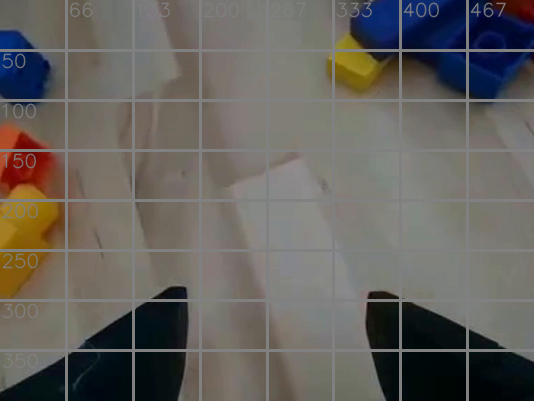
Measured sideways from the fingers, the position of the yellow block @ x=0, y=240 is 13.1 cm left.
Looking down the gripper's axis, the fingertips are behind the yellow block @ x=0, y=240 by 11.2 cm.
